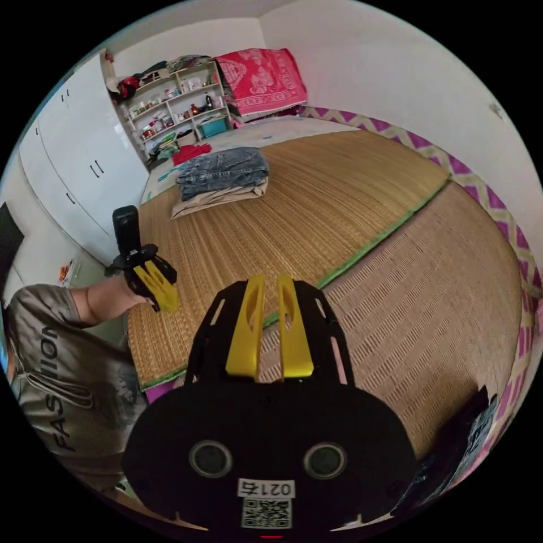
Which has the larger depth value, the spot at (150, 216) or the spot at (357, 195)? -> the spot at (150, 216)
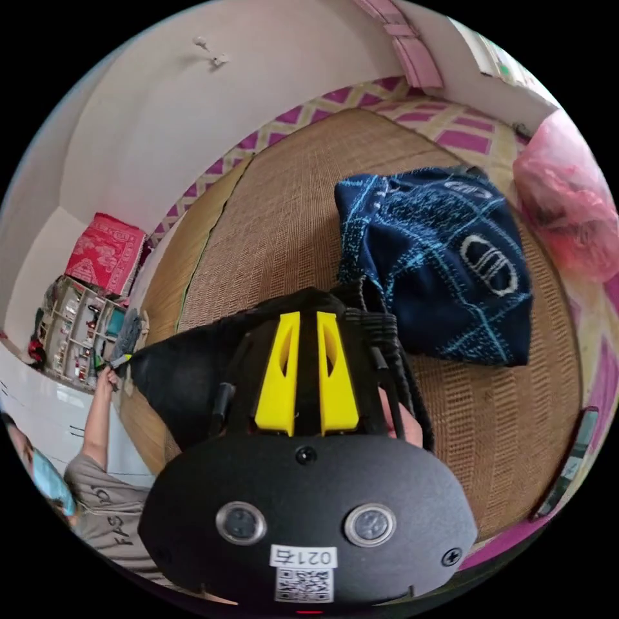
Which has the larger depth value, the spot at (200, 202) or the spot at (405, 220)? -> the spot at (200, 202)
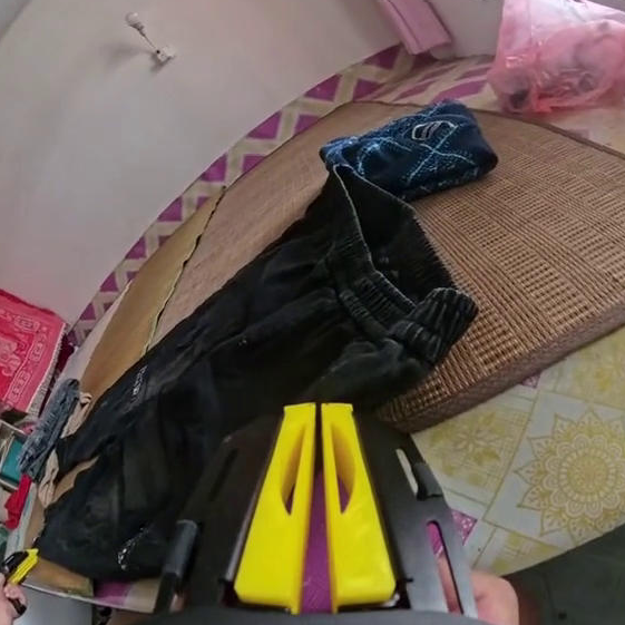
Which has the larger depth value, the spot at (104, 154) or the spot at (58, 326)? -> the spot at (58, 326)
